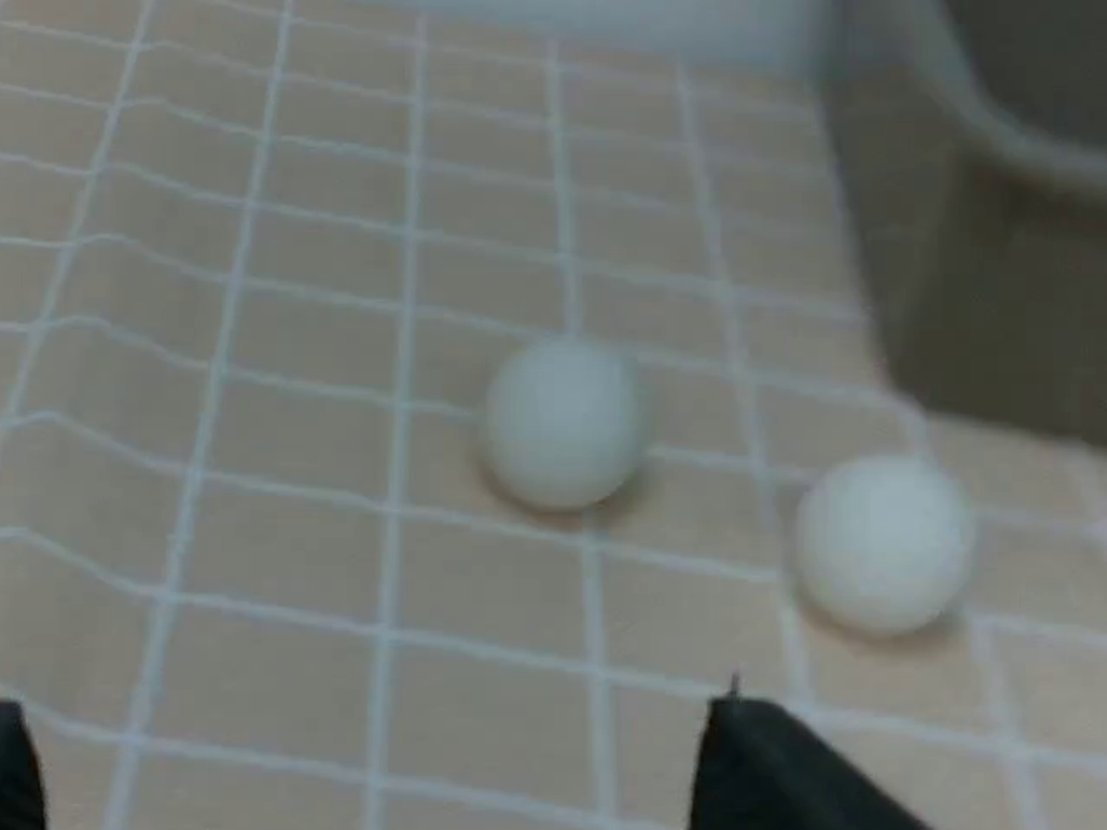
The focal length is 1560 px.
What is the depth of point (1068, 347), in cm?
40.1
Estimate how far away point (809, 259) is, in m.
0.480
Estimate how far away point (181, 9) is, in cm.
52.8
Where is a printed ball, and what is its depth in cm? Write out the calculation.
Pixel: (567, 401)
Opposite edges: (564, 338), (564, 510)
Apparent size = 510 - 338 = 172 px
Actual size ≈ 3.9 cm
Distance = focal length * actual size / apparent size = 1560 * 3.9 / 172 = 35.4 cm
